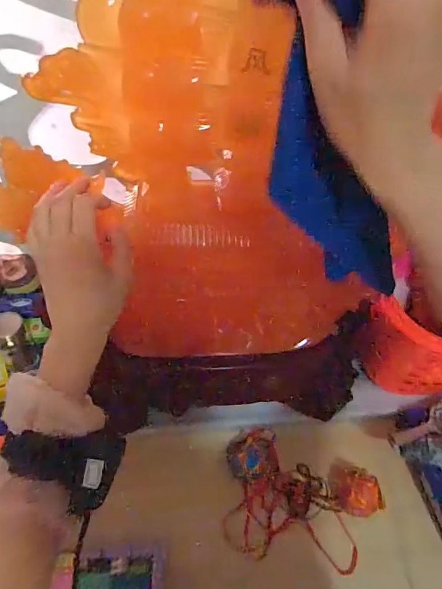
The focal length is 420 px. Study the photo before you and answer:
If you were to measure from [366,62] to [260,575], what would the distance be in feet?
2.20

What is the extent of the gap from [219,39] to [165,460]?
0.56 metres

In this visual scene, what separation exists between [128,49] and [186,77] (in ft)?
0.18

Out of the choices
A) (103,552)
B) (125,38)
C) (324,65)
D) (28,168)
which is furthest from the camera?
(103,552)

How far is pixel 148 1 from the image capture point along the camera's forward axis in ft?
1.10

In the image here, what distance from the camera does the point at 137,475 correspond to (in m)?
0.64

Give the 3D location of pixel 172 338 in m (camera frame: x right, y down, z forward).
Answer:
(-0.078, 0.071, 0.677)

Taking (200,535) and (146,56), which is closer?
(146,56)

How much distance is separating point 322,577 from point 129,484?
31.8cm

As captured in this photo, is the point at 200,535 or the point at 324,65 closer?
the point at 324,65

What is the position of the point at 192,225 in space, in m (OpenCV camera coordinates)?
(-0.038, -0.092, 0.565)

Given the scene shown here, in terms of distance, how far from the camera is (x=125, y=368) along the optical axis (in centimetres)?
66.3

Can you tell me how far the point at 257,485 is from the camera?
0.68 m

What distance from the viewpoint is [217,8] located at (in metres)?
0.34

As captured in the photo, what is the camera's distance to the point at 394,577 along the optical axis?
632 mm

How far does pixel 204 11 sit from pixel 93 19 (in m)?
0.09

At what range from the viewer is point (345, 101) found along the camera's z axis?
0.24 metres

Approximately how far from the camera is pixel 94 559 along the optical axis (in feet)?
1.93

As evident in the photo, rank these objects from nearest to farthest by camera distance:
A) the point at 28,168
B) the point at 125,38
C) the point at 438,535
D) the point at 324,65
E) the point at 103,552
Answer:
the point at 324,65, the point at 125,38, the point at 28,168, the point at 103,552, the point at 438,535

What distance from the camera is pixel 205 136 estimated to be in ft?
1.44

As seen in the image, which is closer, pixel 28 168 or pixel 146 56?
pixel 146 56

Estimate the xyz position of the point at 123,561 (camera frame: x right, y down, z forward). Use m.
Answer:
(-0.137, 0.373, 0.592)

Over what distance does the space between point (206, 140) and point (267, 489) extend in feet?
1.77
